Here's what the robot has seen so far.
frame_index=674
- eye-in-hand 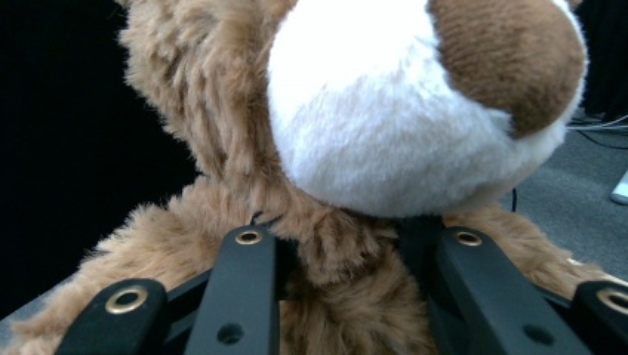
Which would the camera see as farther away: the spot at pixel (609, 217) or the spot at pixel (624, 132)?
The spot at pixel (624, 132)

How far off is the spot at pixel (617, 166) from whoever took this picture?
Around 1.36 m

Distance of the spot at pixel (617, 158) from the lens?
Around 1.39 m

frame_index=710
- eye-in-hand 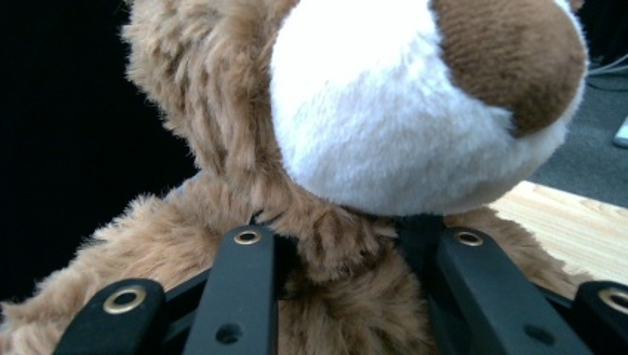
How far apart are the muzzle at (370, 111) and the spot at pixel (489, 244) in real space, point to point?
Around 0.04 m

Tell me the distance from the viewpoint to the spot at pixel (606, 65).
Around 1.47 m

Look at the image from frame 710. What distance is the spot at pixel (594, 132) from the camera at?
Around 1.24 m

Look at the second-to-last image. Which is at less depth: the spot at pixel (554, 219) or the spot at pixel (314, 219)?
The spot at pixel (314, 219)

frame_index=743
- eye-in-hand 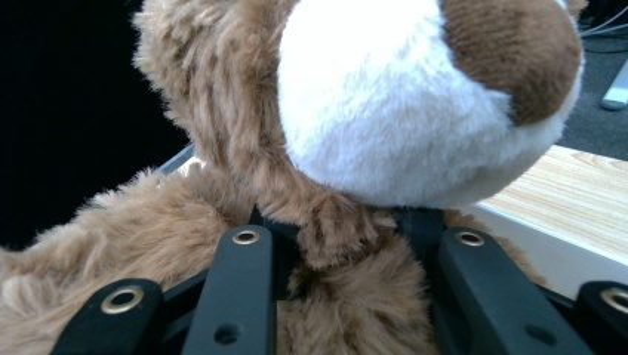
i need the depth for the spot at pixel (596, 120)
Around 1.13 m

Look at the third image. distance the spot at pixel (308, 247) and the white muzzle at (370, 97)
Around 0.04 m

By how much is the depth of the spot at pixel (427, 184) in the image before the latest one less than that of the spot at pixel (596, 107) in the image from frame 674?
1.57 m

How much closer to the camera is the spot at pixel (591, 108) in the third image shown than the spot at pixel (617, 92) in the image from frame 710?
0.20 m

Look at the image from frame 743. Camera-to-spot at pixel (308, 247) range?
Around 0.08 m

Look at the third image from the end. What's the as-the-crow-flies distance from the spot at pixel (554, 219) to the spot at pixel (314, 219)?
Around 1.45 m

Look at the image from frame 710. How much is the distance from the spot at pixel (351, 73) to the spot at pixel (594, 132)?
Around 1.61 m

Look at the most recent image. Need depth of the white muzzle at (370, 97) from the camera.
Around 0.06 m

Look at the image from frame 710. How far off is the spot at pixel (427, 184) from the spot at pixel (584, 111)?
Around 1.71 m

